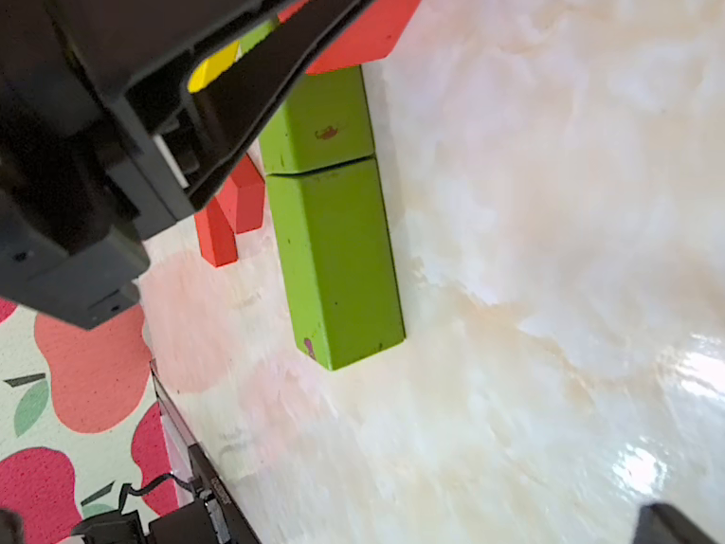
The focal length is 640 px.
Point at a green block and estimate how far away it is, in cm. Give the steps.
Pixel: (325, 205)
Edges: (320, 171), (355, 361)
Apparent span = √((355 - 320)² + (361 - 171)²) = 193 px
Physical span ≈ 5.9 cm
Depth = focal length · physical span / apparent span = 640 · 5.9 / 193 = 19.6 cm
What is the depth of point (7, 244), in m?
0.087
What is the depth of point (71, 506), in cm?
81.5
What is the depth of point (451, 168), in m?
0.178
